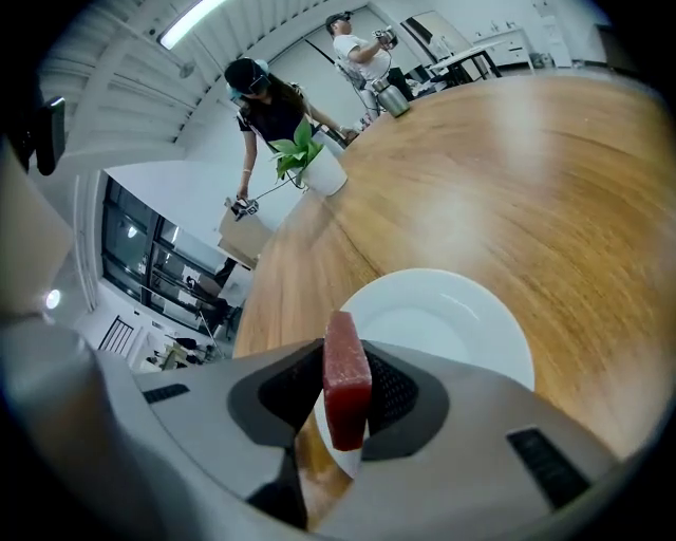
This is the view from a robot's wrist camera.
At what distance from the camera does point [235, 303] appear in centimeters?
Answer: That's 305 cm.
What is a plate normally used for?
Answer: Serving or holding food.
Which one is farther, camera-wise: point [259, 329] or point [225, 321]?
Answer: Probably point [225, 321].
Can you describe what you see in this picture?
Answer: My gripper is holding a reddish block over a white plate on a wooden table, with a potted plant and two people in a bright room beyond.
Is the potted plant at [314, 167] in front of the white plate at [449, 316], as seen from the camera?
Answer: no
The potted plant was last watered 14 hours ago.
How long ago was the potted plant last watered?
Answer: 14 hours ago.
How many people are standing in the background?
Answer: Two people are standing in the background.
